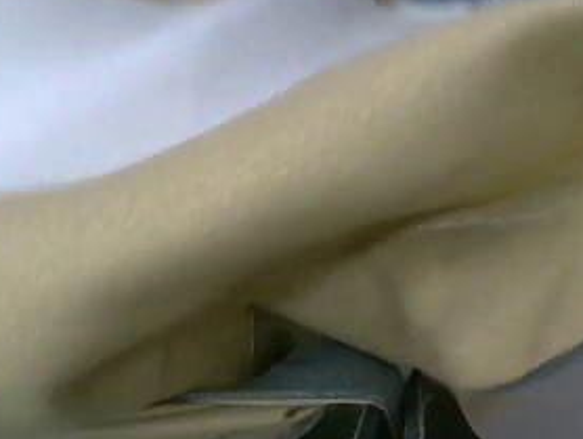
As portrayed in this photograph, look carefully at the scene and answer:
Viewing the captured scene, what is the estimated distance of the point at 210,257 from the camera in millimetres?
123

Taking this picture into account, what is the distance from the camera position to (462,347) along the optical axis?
13.5cm

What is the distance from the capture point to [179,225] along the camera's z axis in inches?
4.85

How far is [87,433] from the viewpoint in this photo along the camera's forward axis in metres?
0.140

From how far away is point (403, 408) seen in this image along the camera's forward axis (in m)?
0.120

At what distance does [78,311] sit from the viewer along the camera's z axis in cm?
12.6

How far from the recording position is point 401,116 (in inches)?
4.71
